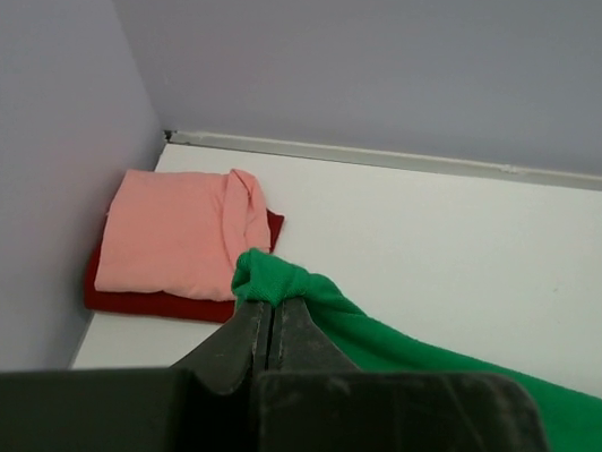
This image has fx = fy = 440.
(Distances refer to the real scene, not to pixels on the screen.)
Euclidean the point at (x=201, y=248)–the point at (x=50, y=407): 60cm
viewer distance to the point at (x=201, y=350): 9cm
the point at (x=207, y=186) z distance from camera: 68cm
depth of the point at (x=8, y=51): 46cm
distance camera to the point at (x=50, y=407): 3cm
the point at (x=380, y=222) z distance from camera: 69cm
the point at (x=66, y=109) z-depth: 56cm
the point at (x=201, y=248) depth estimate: 62cm
